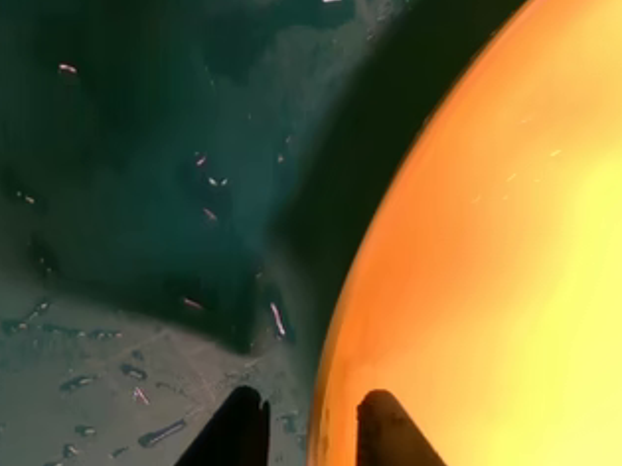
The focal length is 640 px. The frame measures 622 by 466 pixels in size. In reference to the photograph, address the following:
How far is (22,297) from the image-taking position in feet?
0.324

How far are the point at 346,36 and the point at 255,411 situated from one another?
53mm

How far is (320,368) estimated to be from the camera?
0.364 feet

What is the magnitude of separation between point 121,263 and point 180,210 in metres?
0.013

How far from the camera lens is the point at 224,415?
0.275 feet

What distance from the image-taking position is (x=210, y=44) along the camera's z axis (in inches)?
3.45

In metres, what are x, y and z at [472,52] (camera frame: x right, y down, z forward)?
(0.024, -0.026, 0.092)

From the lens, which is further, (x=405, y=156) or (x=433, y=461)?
(x=405, y=156)

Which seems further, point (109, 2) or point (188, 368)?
point (188, 368)

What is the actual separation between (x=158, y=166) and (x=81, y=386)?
4.0 cm

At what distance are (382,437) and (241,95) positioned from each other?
0.050 metres

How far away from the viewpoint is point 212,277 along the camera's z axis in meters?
0.102

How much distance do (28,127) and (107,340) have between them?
0.118 ft

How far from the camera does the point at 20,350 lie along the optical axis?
10.2 centimetres

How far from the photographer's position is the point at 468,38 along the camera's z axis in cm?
9.1

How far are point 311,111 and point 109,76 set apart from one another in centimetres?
2.9

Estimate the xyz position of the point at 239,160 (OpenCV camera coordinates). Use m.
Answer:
(-0.011, -0.011, 0.095)

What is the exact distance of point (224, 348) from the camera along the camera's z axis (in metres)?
0.107

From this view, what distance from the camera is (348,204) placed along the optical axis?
0.330 feet

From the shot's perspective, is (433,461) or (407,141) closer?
(433,461)

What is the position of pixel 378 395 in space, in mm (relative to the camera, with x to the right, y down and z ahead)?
(9, 22, 90)
